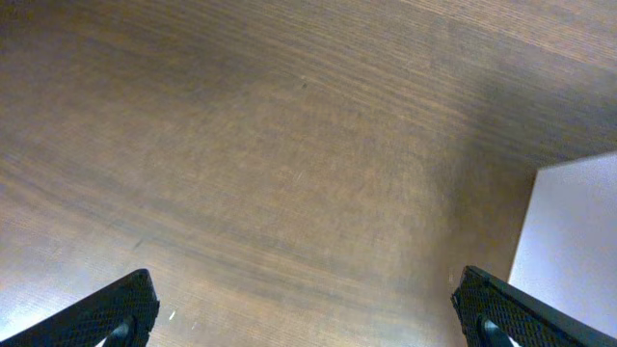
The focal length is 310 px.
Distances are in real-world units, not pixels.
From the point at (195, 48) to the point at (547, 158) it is 12 in.
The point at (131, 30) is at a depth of 11 in.
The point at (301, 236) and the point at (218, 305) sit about 3 in from each other.
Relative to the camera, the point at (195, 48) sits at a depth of 10 in.
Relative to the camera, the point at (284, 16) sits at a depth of 11 in.
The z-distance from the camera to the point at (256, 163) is 10 in.
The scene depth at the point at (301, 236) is 10 in.
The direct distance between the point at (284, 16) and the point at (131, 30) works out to 5 in.
